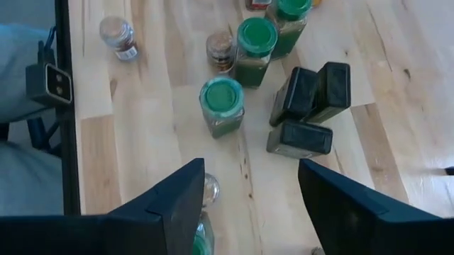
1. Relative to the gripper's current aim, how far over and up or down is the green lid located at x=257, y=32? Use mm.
Right 18 millimetres, up 66 millimetres
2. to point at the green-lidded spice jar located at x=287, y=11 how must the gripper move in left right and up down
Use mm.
Right 53 millimetres, up 89 millimetres
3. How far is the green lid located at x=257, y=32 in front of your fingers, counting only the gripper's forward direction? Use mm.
180 millimetres
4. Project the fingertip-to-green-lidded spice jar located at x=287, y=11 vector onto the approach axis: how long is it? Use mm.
197 millimetres
